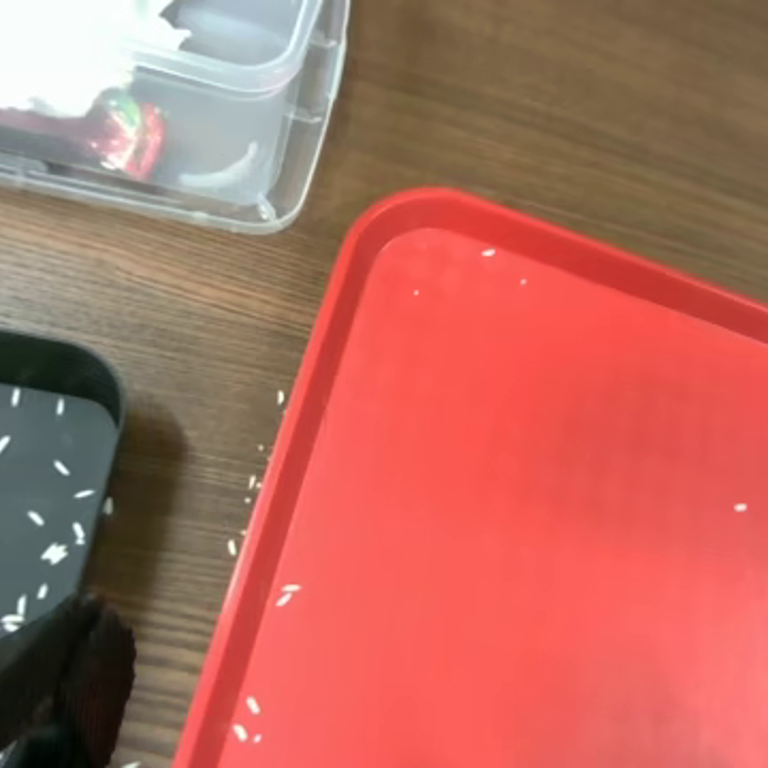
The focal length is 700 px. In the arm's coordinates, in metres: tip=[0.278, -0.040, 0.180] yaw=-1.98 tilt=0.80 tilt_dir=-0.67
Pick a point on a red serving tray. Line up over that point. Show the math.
Red serving tray: pixel (553, 402)
Where the gripper would land: (330, 615)
Error right in the picture ≈ 0.096 m
Error up in the picture ≈ 0.095 m
Picture right, in the arm's axes = (cos(yaw), sin(yaw)) = (cos(-1.98), sin(-1.98)) = (-0.398, -0.917)
Picture up, in the arm's axes = (-sin(yaw), cos(yaw)) = (0.917, -0.398)
Move = error right × picture right + error up × picture up = 0.096 × (-0.398, -0.917) + 0.095 × (0.917, -0.398) = (0.049, -0.126) m
Target = tip + move = (0.278, -0.040) + (0.049, -0.126) = (0.327, -0.166) m
Distance to move = √(0.049² + (-0.126)²) = 0.135 m
Lined up before the move (within 0.02 m)? 0.135 ≥ 0.02, so no
